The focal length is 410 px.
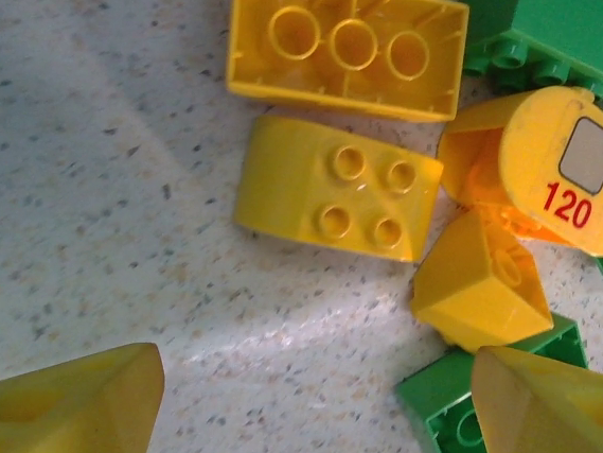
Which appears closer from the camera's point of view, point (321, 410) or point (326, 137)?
point (326, 137)

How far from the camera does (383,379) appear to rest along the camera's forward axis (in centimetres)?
14.8

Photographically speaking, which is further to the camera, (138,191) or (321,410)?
(321,410)

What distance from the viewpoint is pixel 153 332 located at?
0.409 ft

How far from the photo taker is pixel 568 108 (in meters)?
0.114

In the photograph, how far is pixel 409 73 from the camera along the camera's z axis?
0.113 meters

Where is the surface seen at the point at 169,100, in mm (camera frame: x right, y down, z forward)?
(-37, -36, 116)

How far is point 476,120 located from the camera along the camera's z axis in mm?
125

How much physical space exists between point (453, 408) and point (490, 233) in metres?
0.059

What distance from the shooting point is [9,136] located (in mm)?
107

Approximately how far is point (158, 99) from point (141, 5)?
0.025m

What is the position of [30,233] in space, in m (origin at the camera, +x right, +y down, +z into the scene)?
(-0.073, 0.002, 0.112)

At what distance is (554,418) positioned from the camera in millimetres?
62

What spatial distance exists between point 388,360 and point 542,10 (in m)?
0.118

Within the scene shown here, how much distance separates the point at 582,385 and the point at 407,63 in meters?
0.087

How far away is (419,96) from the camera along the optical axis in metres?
0.113

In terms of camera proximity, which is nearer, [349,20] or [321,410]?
[349,20]

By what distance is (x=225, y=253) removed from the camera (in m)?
0.127

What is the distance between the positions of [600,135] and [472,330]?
7.1 cm

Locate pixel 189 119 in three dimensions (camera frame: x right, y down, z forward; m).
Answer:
(-0.032, -0.031, 0.118)
